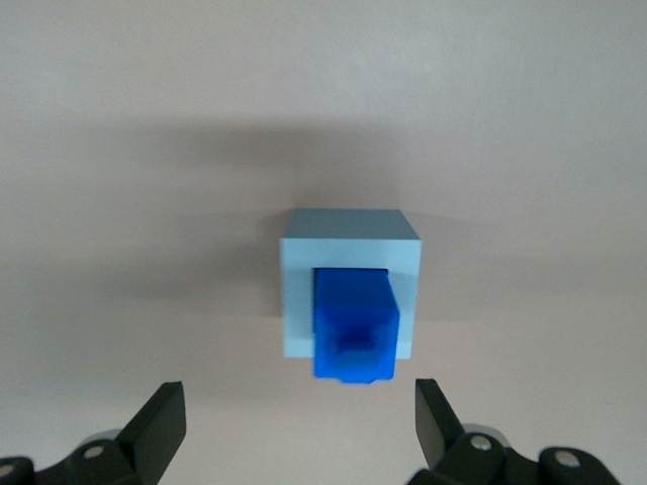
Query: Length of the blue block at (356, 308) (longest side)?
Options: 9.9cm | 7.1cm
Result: 7.1cm
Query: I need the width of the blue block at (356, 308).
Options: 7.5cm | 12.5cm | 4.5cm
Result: 4.5cm
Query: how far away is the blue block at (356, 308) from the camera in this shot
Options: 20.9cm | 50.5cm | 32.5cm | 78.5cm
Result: 20.9cm
